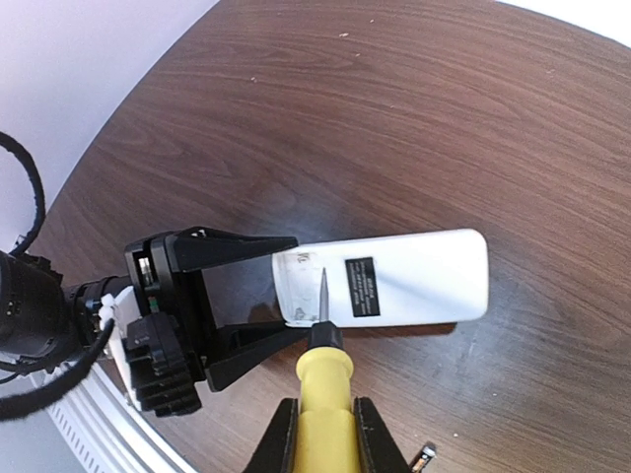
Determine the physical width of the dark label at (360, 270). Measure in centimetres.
1.5 centimetres.
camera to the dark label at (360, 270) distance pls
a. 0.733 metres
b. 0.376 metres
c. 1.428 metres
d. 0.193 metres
d. 0.193 metres
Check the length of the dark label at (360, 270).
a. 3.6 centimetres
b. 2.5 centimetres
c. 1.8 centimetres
a. 3.6 centimetres
